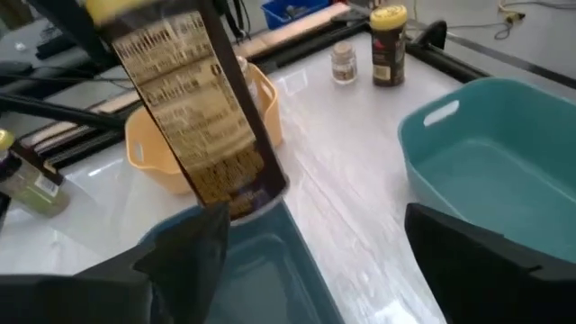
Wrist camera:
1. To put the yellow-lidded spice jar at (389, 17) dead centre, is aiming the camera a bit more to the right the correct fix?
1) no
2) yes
2
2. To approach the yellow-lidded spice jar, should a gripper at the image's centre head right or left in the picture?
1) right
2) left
1
